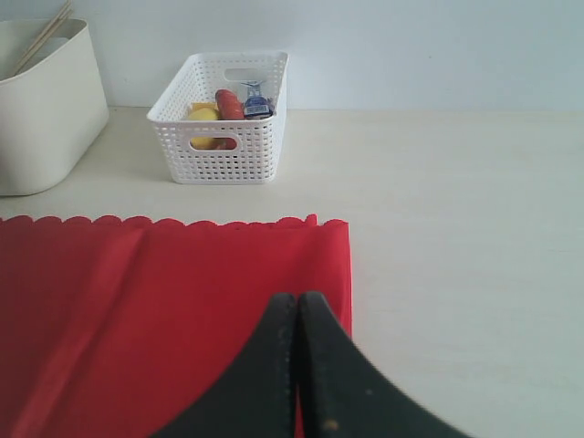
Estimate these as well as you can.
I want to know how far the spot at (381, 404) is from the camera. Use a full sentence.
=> Looking through the camera, the spot at (381, 404) is about 6.8 cm away.
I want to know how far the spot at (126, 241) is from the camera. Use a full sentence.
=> Looking through the camera, the spot at (126, 241) is about 44.4 cm away.
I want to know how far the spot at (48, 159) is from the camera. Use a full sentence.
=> Looking through the camera, the spot at (48, 159) is about 54.1 cm away.
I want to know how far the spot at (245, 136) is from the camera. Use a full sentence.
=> Looking through the camera, the spot at (245, 136) is about 50.1 cm away.
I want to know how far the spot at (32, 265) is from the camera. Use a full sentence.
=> Looking through the camera, the spot at (32, 265) is about 42.4 cm away.
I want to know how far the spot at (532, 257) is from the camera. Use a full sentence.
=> Looking through the camera, the spot at (532, 257) is about 42.8 cm away.
